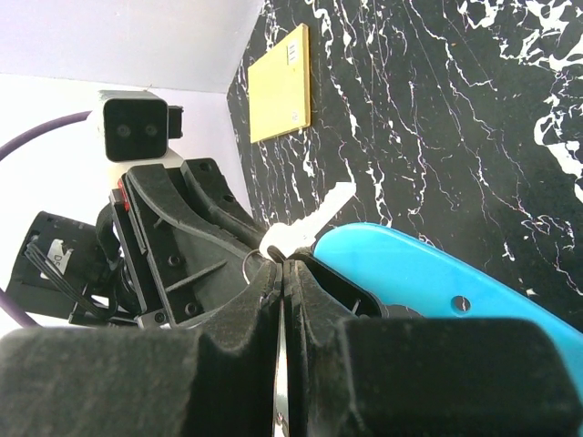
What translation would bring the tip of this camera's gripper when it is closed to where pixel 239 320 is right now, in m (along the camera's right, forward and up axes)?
(-0.004, -0.066, -0.006)

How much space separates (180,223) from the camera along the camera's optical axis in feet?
0.63

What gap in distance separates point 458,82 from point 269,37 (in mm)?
437

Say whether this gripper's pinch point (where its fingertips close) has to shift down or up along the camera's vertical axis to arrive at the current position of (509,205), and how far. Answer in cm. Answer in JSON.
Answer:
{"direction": "up", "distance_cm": 3.0}

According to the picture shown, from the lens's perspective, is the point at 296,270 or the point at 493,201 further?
the point at 493,201

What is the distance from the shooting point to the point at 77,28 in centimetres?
64.5

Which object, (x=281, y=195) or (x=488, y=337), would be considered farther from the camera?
(x=281, y=195)

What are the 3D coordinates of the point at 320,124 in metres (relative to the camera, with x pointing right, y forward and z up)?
(0.041, 0.524, 0.143)

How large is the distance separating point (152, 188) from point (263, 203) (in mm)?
519

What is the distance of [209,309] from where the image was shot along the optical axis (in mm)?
198

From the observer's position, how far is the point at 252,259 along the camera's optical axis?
16.6 cm

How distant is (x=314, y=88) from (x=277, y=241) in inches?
16.63

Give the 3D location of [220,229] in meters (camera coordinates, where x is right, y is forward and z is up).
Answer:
(-0.037, 0.186, -0.004)

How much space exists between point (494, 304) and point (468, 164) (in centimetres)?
23.8

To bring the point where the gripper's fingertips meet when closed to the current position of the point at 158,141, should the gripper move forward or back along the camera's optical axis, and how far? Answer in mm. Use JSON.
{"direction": "forward", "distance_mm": 97}

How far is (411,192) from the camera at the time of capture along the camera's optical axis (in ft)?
1.24

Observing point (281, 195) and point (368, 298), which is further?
point (281, 195)

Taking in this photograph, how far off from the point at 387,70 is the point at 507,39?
13.6 cm

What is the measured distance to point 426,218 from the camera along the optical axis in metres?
0.36

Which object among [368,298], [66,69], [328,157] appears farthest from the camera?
[66,69]

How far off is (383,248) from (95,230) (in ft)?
0.74

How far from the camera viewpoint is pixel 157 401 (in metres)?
0.03

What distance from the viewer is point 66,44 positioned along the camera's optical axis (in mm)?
669

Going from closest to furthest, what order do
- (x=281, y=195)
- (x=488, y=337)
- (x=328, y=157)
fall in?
(x=488, y=337), (x=328, y=157), (x=281, y=195)

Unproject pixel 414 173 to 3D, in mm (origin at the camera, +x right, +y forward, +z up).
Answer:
(128, 373, 51)

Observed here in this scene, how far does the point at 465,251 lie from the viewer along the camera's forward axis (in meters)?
0.33

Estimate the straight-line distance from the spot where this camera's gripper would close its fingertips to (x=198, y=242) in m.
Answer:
0.07
